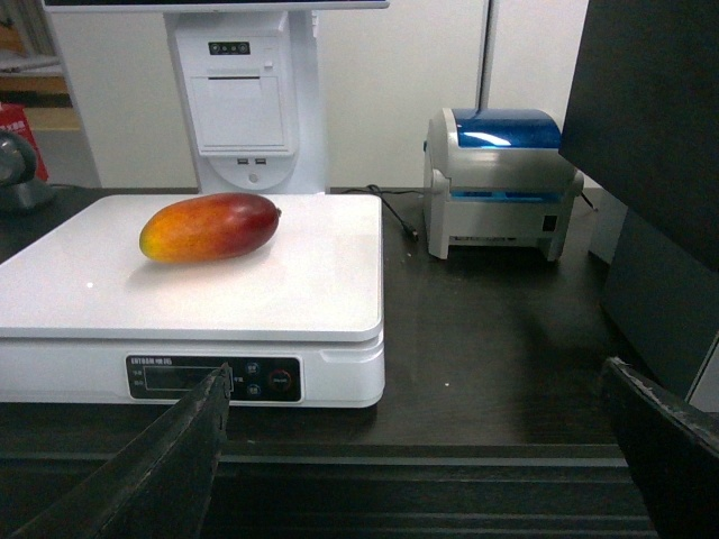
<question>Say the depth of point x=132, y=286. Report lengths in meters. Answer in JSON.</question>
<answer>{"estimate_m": 0.38}</answer>
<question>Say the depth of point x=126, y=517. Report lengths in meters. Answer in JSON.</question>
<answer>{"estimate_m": 0.07}</answer>
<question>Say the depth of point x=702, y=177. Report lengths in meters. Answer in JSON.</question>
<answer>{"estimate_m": 0.27}</answer>
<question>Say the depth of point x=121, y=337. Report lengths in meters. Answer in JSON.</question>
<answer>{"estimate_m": 0.33}</answer>
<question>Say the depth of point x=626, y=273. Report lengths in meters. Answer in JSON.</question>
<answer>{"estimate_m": 0.46}</answer>
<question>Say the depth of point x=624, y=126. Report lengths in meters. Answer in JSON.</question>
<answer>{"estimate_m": 0.35}</answer>
